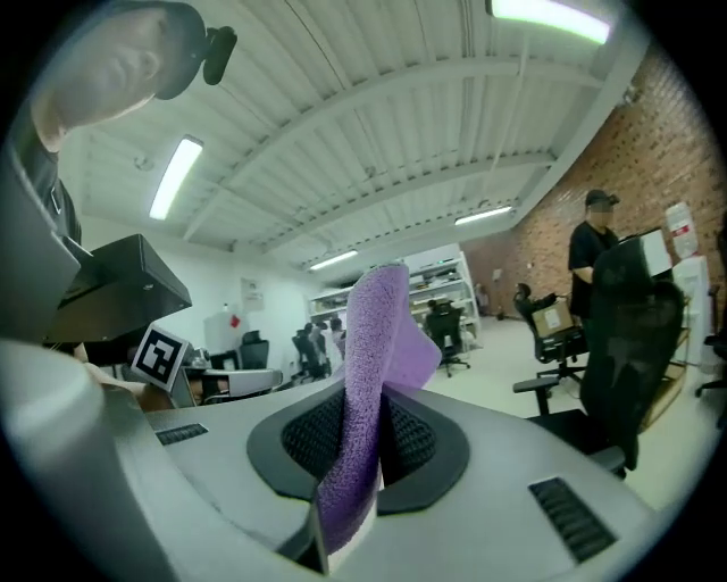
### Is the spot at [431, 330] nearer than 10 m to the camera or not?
Yes

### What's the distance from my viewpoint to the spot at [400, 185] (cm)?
Roughly 342.3 cm

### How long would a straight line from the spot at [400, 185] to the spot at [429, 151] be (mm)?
Roughly 1006 mm

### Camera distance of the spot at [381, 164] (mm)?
Roughly 2824 mm

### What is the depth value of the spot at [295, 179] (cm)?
Roughly 286.1 cm

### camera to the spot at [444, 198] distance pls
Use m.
Roughly 4.066 m

